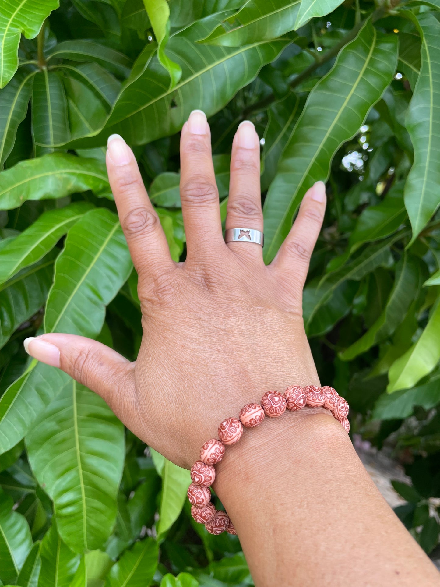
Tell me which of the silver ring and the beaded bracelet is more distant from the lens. silver ring
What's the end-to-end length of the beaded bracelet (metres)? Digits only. 0.070
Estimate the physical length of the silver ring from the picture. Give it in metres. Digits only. 0.020
